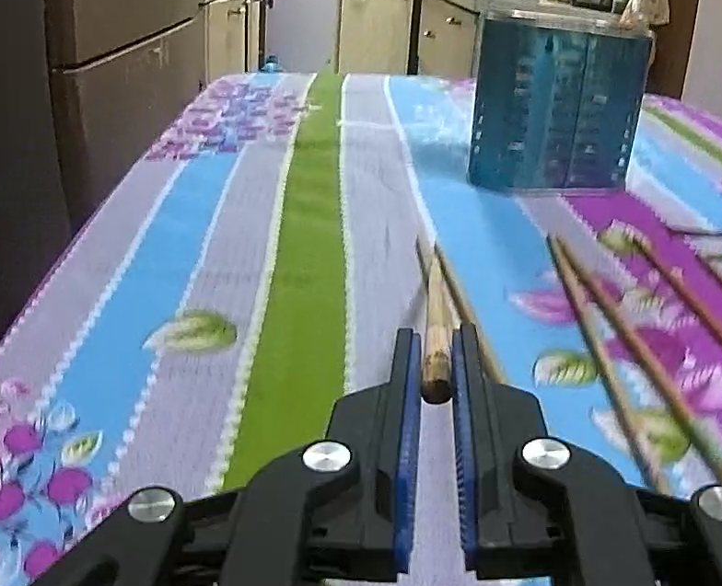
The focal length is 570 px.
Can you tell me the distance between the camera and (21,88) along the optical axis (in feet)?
2.239

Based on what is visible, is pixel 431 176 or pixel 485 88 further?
pixel 431 176

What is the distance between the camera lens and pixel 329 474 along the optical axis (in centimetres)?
7.9

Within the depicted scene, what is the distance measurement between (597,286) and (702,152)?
1.287 ft

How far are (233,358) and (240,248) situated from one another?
0.108 m

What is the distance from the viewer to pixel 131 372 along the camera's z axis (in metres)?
0.257

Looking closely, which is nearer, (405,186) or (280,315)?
(280,315)

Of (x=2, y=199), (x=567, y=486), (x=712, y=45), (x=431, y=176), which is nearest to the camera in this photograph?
(x=567, y=486)

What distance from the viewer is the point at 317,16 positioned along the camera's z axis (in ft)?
9.119

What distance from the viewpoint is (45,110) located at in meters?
0.703

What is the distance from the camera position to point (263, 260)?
0.348 metres

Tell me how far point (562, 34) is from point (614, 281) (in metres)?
0.193

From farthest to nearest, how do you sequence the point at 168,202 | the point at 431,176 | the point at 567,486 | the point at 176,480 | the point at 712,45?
the point at 712,45
the point at 431,176
the point at 168,202
the point at 176,480
the point at 567,486

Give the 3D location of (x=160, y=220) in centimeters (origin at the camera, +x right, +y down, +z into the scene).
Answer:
(-14.5, -4.8, 38.9)

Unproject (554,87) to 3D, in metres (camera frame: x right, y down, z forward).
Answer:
(0.148, -0.157, 0.396)

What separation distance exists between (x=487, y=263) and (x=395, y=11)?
2831mm

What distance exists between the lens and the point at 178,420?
23.4 centimetres

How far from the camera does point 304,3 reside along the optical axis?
9.018 ft

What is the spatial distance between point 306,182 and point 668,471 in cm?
34.1

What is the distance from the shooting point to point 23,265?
825mm

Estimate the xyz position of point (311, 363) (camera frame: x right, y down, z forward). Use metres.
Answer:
(-0.024, 0.034, 0.270)

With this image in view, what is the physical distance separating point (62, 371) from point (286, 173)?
0.882 ft

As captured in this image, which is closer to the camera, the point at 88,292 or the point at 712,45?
the point at 88,292
